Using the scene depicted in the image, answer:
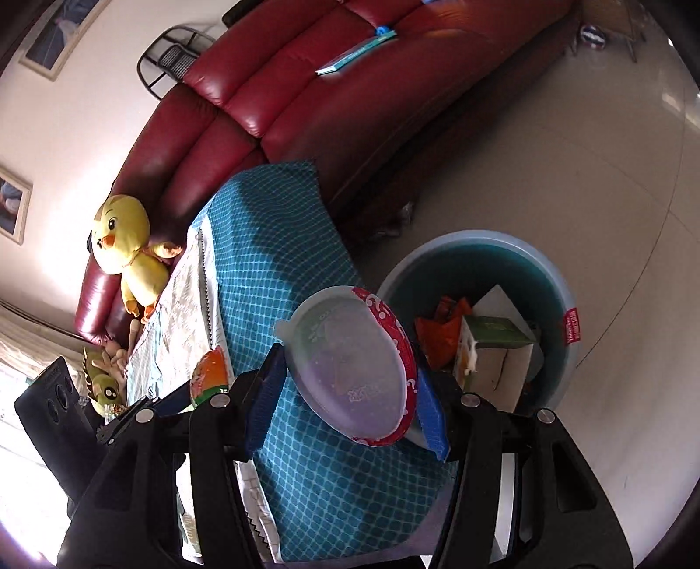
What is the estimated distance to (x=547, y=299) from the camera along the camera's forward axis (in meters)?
0.227

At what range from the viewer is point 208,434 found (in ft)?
0.184

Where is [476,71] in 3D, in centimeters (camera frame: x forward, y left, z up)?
(48.0, -34.5, 55.6)

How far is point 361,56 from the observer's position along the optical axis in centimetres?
64.5

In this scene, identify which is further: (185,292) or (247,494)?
(185,292)

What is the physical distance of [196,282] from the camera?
1.644 ft

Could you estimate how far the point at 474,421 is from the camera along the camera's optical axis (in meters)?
0.062

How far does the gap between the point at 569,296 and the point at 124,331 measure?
176.5 centimetres

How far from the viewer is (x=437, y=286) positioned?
349 millimetres

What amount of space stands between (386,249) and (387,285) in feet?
1.914

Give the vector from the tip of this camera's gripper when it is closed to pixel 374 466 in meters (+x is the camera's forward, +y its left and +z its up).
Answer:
(0.065, -0.024, -0.125)

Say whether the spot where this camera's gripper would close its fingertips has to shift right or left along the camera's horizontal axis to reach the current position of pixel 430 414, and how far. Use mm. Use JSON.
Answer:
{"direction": "right", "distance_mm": 27}

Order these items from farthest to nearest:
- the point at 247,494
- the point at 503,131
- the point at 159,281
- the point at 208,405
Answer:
the point at 159,281 → the point at 503,131 → the point at 247,494 → the point at 208,405

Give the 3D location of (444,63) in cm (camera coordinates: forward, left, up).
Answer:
(47.5, -24.8, 55.0)

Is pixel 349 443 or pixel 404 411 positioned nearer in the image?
pixel 404 411

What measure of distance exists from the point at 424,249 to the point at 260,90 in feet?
3.223

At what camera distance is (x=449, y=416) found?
68 mm

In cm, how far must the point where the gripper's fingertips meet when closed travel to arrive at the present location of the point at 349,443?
13.0

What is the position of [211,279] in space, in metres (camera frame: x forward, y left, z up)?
(0.461, 0.252, 0.005)

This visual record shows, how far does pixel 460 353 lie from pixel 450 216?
0.612m

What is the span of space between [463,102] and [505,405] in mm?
716

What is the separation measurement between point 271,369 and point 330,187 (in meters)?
0.538

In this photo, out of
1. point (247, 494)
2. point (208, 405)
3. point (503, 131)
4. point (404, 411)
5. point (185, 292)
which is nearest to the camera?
point (208, 405)

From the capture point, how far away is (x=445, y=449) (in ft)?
0.200

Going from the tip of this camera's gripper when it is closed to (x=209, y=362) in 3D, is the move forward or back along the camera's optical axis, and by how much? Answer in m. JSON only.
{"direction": "forward", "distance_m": 0.052}

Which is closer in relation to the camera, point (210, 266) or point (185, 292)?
point (210, 266)

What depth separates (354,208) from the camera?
26.23 inches
